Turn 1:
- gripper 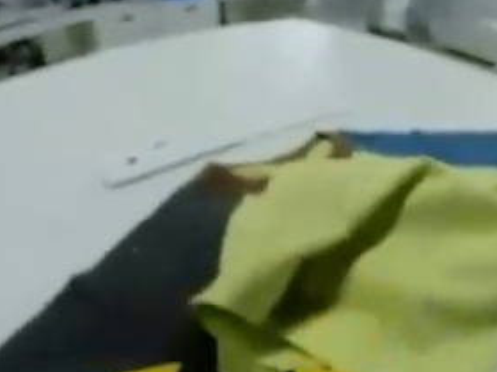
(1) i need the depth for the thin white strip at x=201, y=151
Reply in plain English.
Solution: The range from the camera to the thin white strip at x=201, y=151 is 0.341m.
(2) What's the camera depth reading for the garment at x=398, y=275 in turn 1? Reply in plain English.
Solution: The image puts the garment at x=398, y=275 in turn 1 at a depth of 0.169m.
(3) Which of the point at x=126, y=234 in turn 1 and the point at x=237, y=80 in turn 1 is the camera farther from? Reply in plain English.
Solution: Looking at the point at x=126, y=234 in turn 1 and the point at x=237, y=80 in turn 1, the one further back is the point at x=237, y=80 in turn 1.
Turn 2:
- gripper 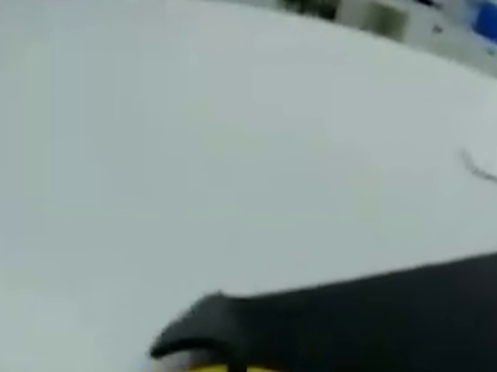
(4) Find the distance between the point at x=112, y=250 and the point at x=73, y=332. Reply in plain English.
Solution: Going straight from the point at x=112, y=250 to the point at x=73, y=332 covers 0.059m.
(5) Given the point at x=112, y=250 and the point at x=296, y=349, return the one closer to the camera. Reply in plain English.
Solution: The nearer to the camera, of the point at x=112, y=250 and the point at x=296, y=349, is the point at x=296, y=349.
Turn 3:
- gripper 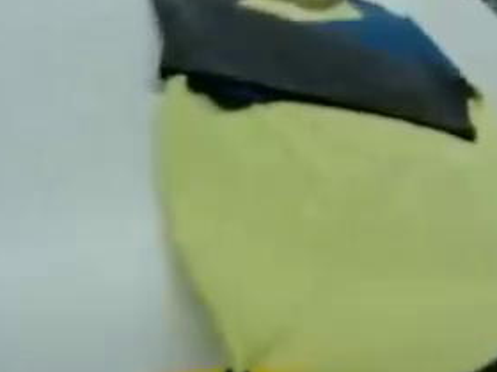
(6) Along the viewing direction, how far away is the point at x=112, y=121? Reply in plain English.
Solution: The camera's distance to the point at x=112, y=121 comes out to 0.239m.
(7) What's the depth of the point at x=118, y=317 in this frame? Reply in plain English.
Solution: The point at x=118, y=317 appears at a camera distance of 0.169m.
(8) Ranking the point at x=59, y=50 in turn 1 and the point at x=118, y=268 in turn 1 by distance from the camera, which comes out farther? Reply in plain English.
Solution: Between the point at x=59, y=50 in turn 1 and the point at x=118, y=268 in turn 1, the greater distance from the camera belongs to the point at x=59, y=50 in turn 1.
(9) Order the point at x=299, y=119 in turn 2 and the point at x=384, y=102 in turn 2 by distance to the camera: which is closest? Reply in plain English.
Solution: Between the point at x=299, y=119 in turn 2 and the point at x=384, y=102 in turn 2, the lens is nearest to the point at x=299, y=119 in turn 2.
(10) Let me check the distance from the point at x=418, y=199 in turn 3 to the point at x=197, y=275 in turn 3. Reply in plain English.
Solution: A straight line from the point at x=418, y=199 in turn 3 to the point at x=197, y=275 in turn 3 would be 0.156m long.
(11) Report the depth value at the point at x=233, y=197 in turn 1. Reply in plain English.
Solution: Relative to the camera, the point at x=233, y=197 in turn 1 sits at a depth of 0.269m.
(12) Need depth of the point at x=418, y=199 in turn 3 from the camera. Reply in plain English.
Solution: The distance from the camera to the point at x=418, y=199 in turn 3 is 0.240m.
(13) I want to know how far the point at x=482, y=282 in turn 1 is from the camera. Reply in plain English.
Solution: The camera sees the point at x=482, y=282 in turn 1 at a depth of 0.159m.
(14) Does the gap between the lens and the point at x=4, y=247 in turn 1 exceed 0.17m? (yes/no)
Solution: Yes.
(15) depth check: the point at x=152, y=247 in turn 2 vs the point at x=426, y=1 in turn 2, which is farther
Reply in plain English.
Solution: Of the point at x=152, y=247 in turn 2 and the point at x=426, y=1 in turn 2, the one with the larger depth is the point at x=426, y=1 in turn 2.
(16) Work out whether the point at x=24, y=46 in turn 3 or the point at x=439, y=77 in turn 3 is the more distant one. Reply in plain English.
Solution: When the point at x=24, y=46 in turn 3 and the point at x=439, y=77 in turn 3 are compared by camera distance, the farther is the point at x=439, y=77 in turn 3.
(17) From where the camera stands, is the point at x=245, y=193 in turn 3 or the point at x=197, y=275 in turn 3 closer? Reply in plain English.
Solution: Of the point at x=245, y=193 in turn 3 and the point at x=197, y=275 in turn 3, nearest the camera position is the point at x=197, y=275 in turn 3.
